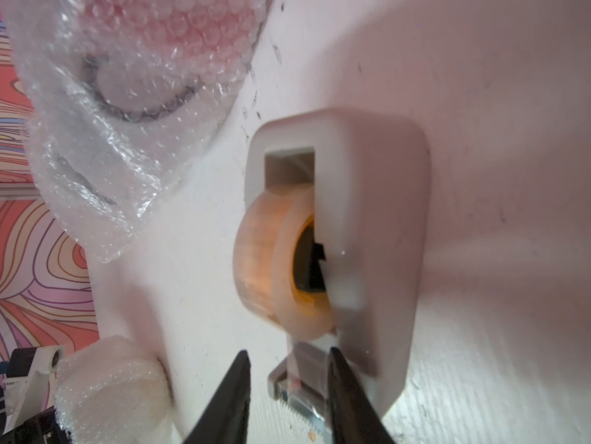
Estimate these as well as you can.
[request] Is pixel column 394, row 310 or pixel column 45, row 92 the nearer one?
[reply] Pixel column 394, row 310
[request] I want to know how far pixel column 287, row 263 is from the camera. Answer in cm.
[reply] ~7.7 cm
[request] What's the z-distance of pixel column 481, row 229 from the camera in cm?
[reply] ~9.0 cm
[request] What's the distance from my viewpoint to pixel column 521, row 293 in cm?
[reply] ~8.5 cm
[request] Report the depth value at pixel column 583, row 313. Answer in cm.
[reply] ~7.6 cm
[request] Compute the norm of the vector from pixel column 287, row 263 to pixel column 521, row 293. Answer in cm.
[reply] ~8.0 cm
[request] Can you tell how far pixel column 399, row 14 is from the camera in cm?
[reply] ~10.1 cm
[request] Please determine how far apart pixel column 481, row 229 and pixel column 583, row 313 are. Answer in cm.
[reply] ~3.3 cm
